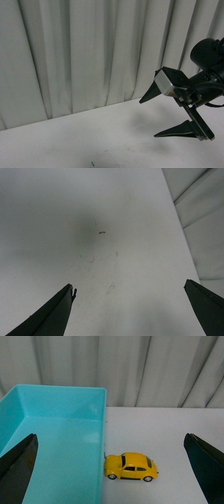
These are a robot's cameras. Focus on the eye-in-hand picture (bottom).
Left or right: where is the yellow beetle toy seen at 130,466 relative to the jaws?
right

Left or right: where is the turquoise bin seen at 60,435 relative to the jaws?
left

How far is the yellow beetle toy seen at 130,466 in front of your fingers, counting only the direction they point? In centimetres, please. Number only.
15.5

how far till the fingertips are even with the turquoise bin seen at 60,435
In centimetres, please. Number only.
27.5

